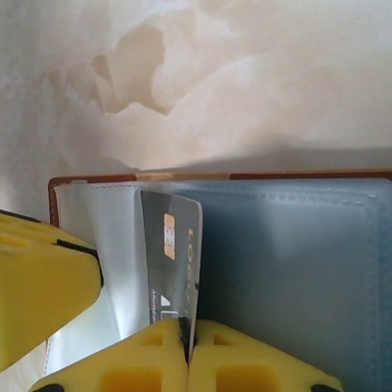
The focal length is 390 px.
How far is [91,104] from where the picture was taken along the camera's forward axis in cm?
14.4

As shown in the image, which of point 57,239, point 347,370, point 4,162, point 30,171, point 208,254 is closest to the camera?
point 347,370

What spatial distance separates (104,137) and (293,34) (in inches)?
3.06

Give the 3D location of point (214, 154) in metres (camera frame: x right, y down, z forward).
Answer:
(0.005, -0.011, 0.103)

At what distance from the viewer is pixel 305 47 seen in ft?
0.27

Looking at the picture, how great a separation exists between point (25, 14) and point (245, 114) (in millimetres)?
141

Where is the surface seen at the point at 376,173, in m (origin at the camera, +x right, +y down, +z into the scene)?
(0.034, -0.004, 0.075)

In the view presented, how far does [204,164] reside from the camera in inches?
4.18

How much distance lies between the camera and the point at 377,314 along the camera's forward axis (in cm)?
6.6

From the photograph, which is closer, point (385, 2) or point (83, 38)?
point (385, 2)

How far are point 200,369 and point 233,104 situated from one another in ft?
0.20

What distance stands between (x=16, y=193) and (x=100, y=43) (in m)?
0.10

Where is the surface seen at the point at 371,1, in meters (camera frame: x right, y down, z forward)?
(0.033, -0.036, 0.073)

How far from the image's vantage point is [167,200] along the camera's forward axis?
0.331 ft

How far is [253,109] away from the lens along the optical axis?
9.3 centimetres

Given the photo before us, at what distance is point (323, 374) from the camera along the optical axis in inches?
2.60

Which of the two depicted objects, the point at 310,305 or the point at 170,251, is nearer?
the point at 310,305

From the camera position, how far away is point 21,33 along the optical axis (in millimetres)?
184

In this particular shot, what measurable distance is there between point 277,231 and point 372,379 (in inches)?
1.19

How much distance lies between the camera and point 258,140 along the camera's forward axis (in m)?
0.09

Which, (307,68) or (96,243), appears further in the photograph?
(96,243)

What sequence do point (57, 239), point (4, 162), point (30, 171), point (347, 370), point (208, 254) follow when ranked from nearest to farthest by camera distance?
point (347, 370) < point (208, 254) < point (57, 239) < point (30, 171) < point (4, 162)

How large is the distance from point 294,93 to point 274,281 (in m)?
0.04
